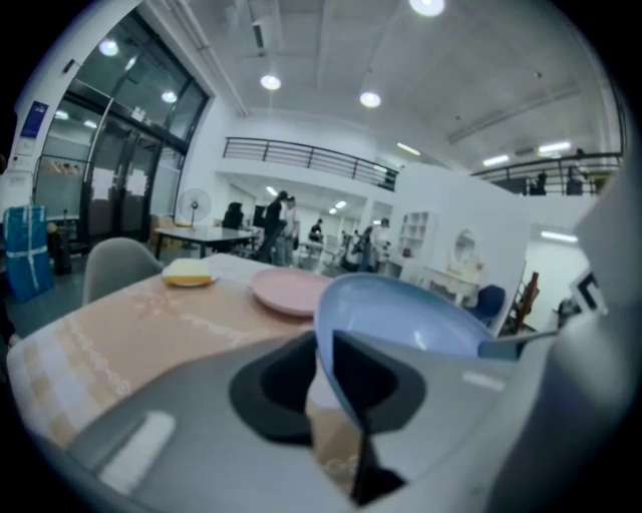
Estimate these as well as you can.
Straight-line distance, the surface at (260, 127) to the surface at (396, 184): 17 ft.
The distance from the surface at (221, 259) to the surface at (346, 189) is 15 ft.
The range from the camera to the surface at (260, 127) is 13 ft.
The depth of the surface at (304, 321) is 1 ft.
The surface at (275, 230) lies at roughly 4 ft from the camera.
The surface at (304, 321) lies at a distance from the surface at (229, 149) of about 20 ft.
